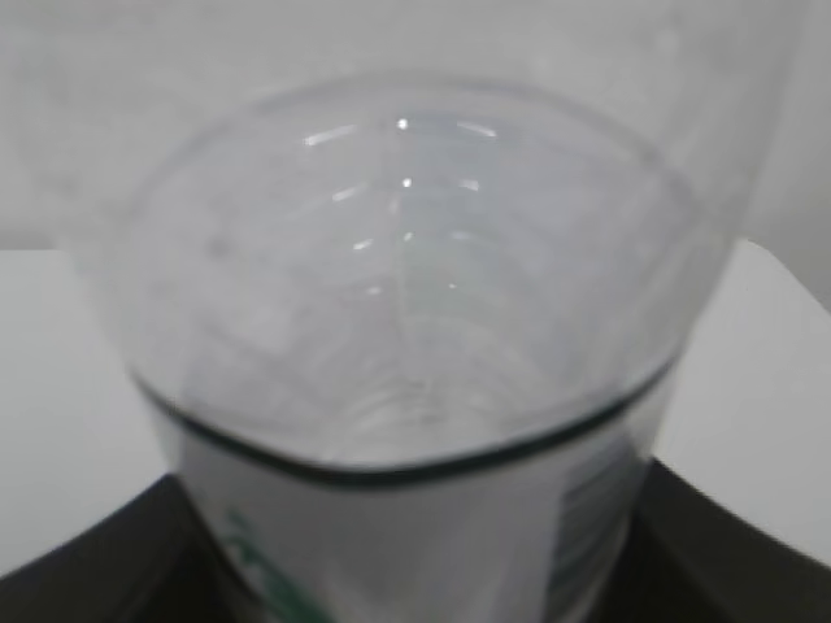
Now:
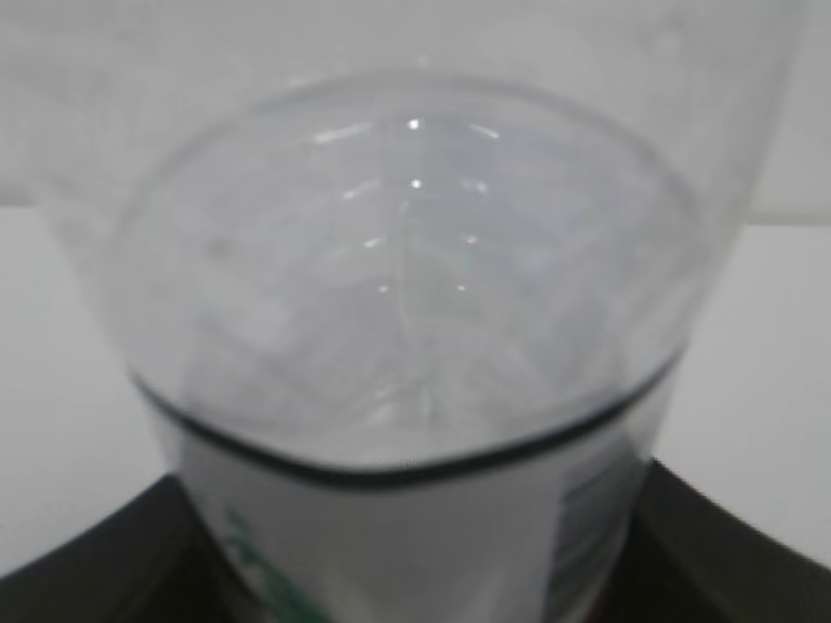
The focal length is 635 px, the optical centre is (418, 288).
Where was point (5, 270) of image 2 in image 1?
out of view
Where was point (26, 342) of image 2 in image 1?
out of view
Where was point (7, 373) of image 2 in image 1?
out of view
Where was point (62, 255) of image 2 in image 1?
out of view
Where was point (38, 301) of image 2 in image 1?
out of view
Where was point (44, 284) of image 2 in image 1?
out of view
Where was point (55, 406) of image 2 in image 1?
out of view
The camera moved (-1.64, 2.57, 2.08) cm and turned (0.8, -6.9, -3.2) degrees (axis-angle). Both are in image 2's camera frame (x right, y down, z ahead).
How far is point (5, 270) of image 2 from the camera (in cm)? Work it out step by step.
Match in image 1: out of view, so can't triangulate
Estimated depth ≈ 34.2 cm
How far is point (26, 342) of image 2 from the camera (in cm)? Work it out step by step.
Match in image 1: out of view, so can't triangulate
Estimated depth ≈ 29.5 cm
